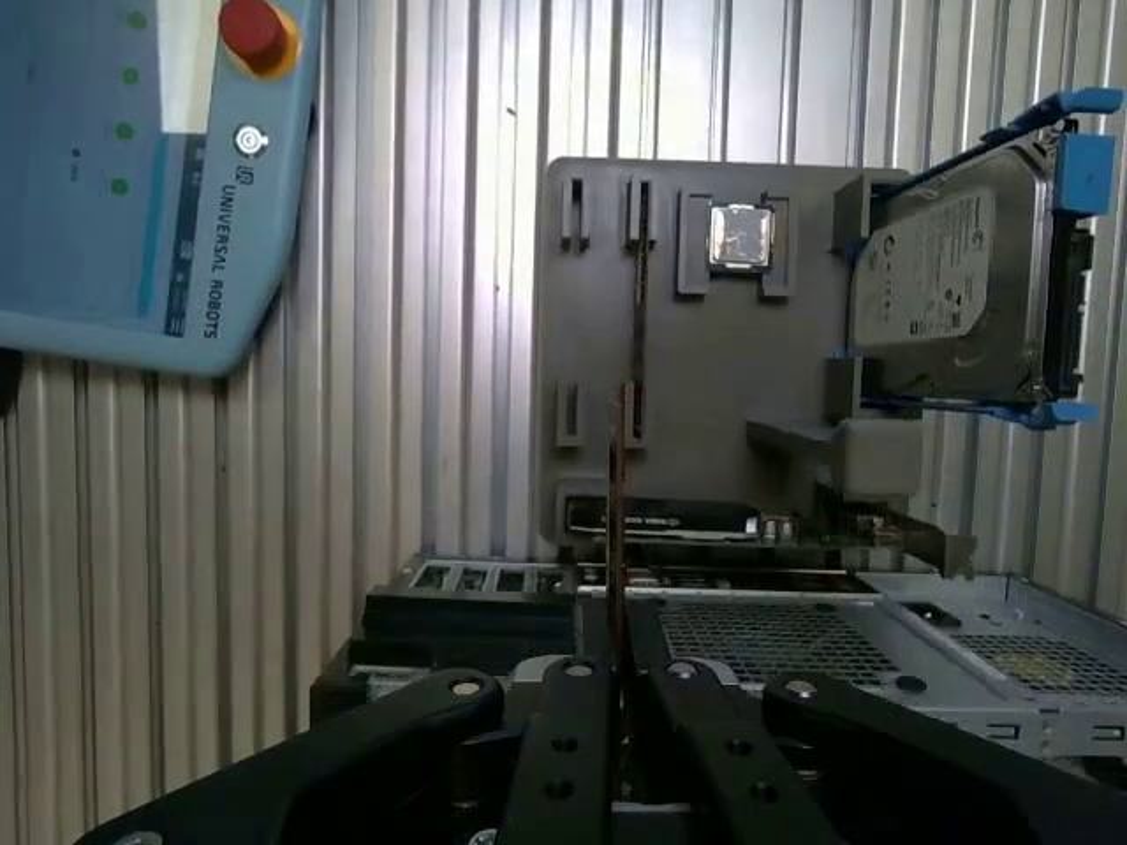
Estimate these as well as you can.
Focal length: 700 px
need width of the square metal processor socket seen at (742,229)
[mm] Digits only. 36
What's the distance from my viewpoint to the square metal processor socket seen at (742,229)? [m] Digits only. 0.374
